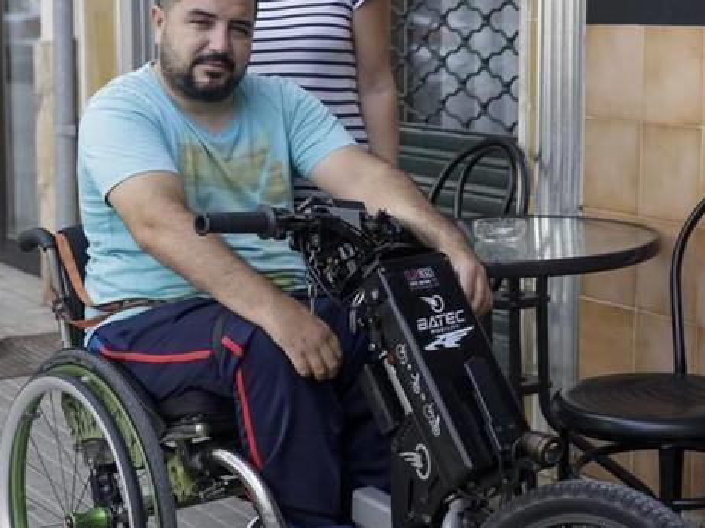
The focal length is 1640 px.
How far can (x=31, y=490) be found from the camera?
4.28 meters

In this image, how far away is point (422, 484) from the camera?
2.91 m

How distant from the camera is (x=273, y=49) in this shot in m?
4.21

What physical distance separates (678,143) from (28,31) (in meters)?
5.18

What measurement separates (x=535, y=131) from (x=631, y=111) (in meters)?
0.44

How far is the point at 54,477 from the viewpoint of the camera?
4.59 metres

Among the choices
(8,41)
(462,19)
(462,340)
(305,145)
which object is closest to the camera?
(462,340)

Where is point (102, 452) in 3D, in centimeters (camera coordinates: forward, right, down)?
(337, -51, 39)

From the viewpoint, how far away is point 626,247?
3.65 meters

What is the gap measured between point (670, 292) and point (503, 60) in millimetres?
1645

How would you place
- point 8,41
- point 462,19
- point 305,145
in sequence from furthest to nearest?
point 8,41 → point 462,19 → point 305,145

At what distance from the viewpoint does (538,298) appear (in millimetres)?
4079

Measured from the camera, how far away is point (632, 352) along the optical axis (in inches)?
174

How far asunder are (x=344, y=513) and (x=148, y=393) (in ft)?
1.50

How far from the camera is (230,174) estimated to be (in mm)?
3439

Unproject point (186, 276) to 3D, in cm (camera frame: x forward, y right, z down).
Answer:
(314, -32, 2)

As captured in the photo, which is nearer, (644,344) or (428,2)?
(644,344)

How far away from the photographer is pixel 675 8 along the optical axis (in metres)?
4.18

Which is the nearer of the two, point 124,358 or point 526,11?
point 124,358

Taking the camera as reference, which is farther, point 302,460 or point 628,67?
point 628,67

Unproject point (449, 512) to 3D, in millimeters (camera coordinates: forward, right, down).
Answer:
(2819, 167, 426)

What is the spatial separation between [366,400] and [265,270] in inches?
16.5

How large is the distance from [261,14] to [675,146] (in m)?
1.13
